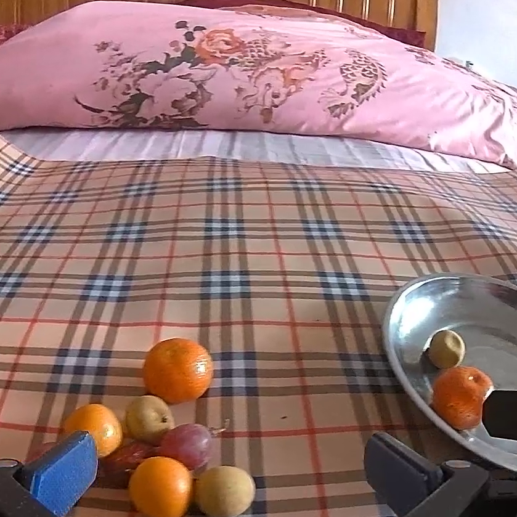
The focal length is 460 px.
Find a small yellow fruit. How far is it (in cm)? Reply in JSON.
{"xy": [225, 489], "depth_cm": 21.3}
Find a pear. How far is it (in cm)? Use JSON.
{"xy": [150, 416], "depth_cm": 24.6}
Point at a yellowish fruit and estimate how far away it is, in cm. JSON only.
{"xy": [98, 419], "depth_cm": 23.7}
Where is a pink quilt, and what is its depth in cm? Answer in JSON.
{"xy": [105, 63], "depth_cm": 69.7}
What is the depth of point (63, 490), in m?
0.11
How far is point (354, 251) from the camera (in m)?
0.43
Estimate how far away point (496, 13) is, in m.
1.55
